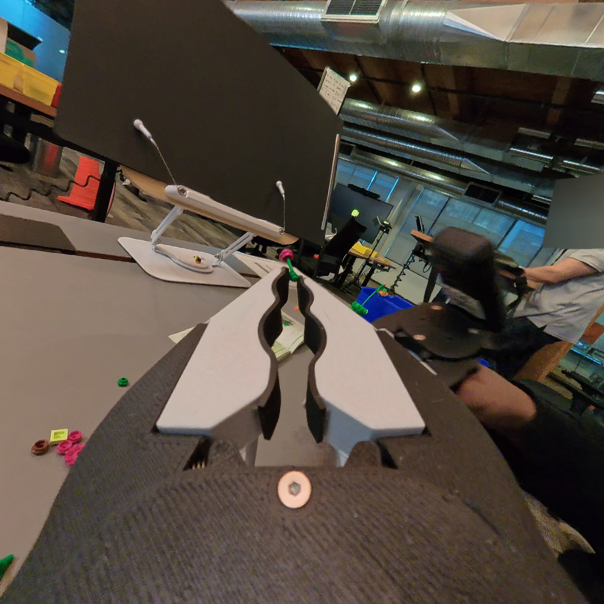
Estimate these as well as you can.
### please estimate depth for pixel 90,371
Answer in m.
0.226 m.

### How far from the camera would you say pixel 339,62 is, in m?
Roughly 4.479 m from the viewpoint.

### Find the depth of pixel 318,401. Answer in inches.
2.8 in or so.

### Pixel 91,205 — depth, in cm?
I'd estimate 247.5 cm.

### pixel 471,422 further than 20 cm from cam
No.

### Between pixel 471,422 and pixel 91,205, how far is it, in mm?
Just about 3239 mm.

